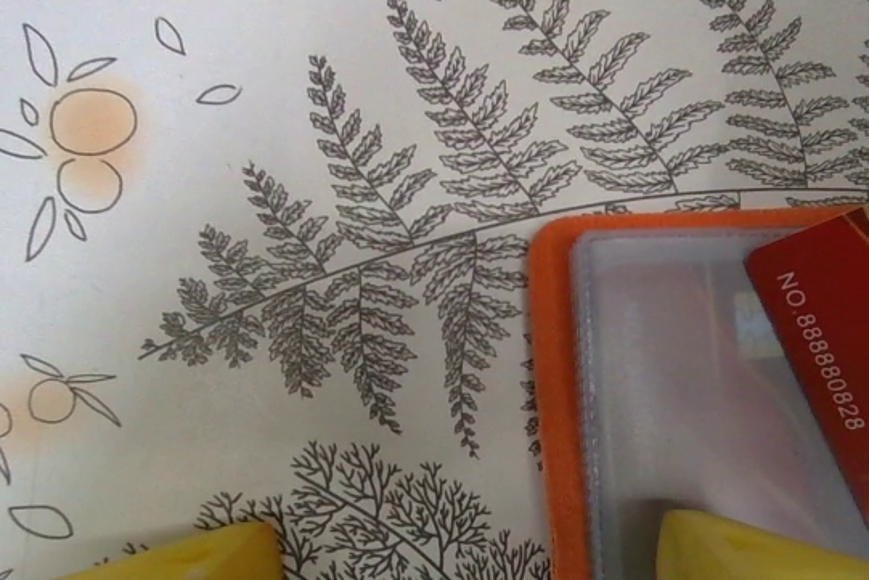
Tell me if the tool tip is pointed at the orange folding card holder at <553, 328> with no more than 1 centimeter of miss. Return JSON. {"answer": false}
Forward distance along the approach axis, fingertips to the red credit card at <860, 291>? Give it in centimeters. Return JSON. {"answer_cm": 2.0}
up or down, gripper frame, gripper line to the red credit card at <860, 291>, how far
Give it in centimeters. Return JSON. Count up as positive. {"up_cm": 3.3}
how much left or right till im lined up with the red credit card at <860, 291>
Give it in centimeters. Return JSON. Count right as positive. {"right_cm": 6.2}
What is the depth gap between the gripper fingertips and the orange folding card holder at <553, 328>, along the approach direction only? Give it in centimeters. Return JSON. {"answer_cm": 2.1}
